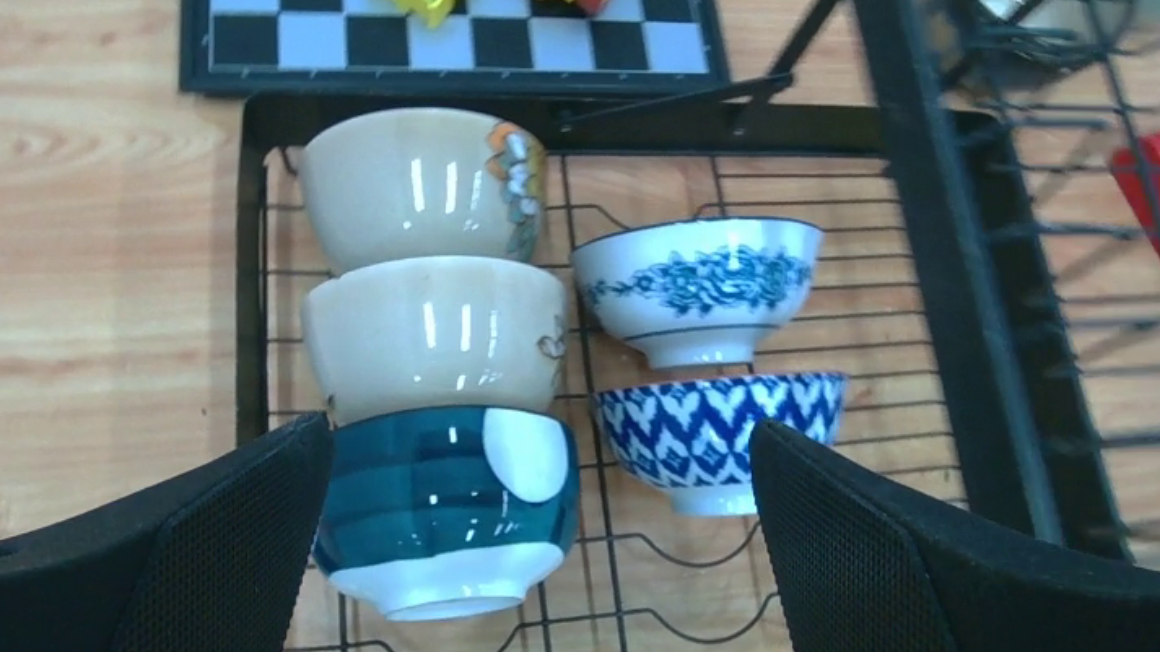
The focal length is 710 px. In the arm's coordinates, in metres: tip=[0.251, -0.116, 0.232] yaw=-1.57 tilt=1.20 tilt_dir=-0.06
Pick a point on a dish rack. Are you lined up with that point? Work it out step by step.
Dish rack: pixel (960, 332)
Spot straight below the gripper: (488, 487)
Offset right in the picture ≈ 0.088 m
Offset up in the picture ≈ 0.022 m
Picture right, in the arm's axes = (cos(yaw), sin(yaw)) = (cos(-1.57), sin(-1.57)) = (0.001, -1.000)
Picture up, in the arm's axes = (-sin(yaw), cos(yaw)) = (1.000, 0.001)
Move = offset right × picture right + offset up × picture up = 0.088 × (0.001, -1.000) + 0.022 × (1.000, 0.001) = (0.022, -0.088) m
Goal = tip + move = (0.251, -0.116) + (0.022, -0.088) = (0.273, -0.204) m
Distance to move = √(0.022² + (-0.088)²) = 0.091 m
Lined up (within 0.02 m)? 0.091 ≥ 0.02, so no
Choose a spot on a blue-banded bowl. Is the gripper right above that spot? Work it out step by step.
Blue-banded bowl: pixel (677, 425)
Spot straight below the gripper: (488, 487)
Offset right in the picture ≈ 0.076 m
Offset up in the picture ≈ 0.030 m
Picture right, in the arm's axes = (cos(yaw), sin(yaw)) = (cos(-1.57), sin(-1.57)) = (0.001, -1.000)
Picture up, in the arm's axes = (-sin(yaw), cos(yaw)) = (1.000, 0.001)
Move = offset right × picture right + offset up × picture up = 0.076 × (0.001, -1.000) + 0.030 × (1.000, 0.001) = (0.030, -0.076) m
Goal = tip + move = (0.251, -0.116) + (0.030, -0.076) = (0.281, -0.192) m
Distance to move = √(0.030² + (-0.076)²) = 0.082 m
Lined up (within 0.02 m)? 0.082 ≥ 0.02, so no
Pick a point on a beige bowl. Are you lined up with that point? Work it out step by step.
Beige bowl: pixel (433, 332)
Spot straight below the gripper: (488, 487)
Offset right in the picture ≈ -0.022 m
Offset up in the picture ≈ 0.055 m
Picture right, in the arm's axes = (cos(yaw), sin(yaw)) = (cos(-1.57), sin(-1.57)) = (0.001, -1.000)
Picture up, in the arm's axes = (-sin(yaw), cos(yaw)) = (1.000, 0.001)
Move = offset right × picture right + offset up × picture up = -0.022 × (0.001, -1.000) + 0.055 × (1.000, 0.001) = (0.055, 0.022) m
Goal = tip + move = (0.251, -0.116) + (0.055, 0.022) = (0.306, -0.094) m
Distance to move = √(0.055² + 0.022²) = 0.059 m
Lined up (within 0.02 m)? 0.059 ≥ 0.02, so no
